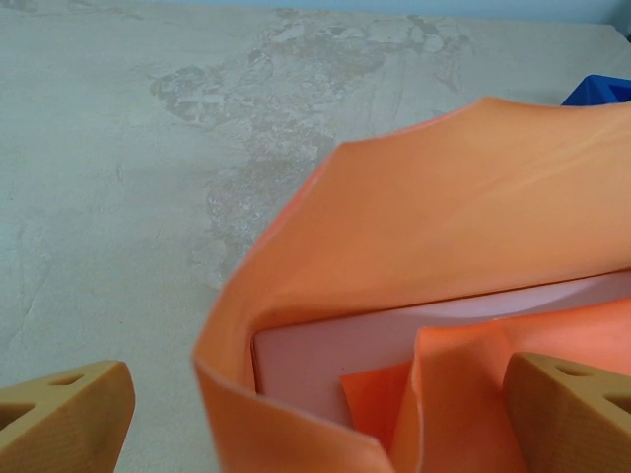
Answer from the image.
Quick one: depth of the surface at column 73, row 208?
The surface at column 73, row 208 sits about 269 mm away.

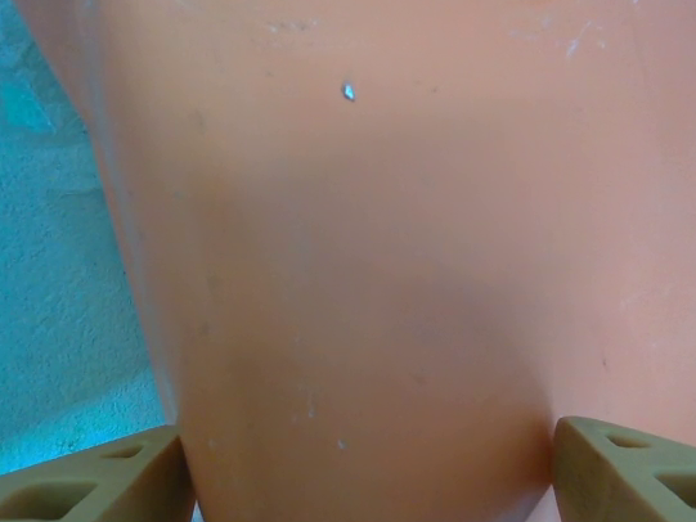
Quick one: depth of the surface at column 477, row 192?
The surface at column 477, row 192 sits about 104 mm away.

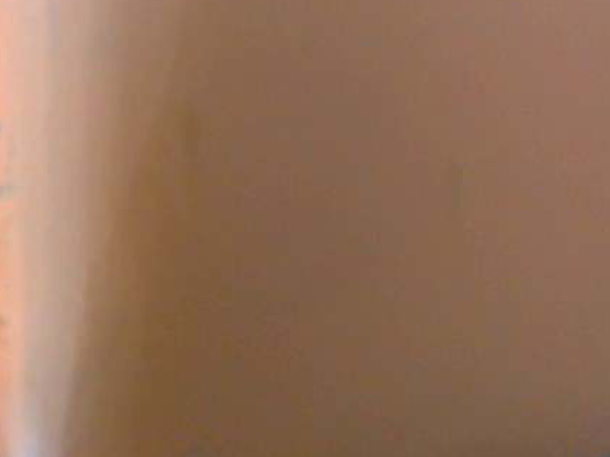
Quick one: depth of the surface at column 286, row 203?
The surface at column 286, row 203 sits about 56 mm away.

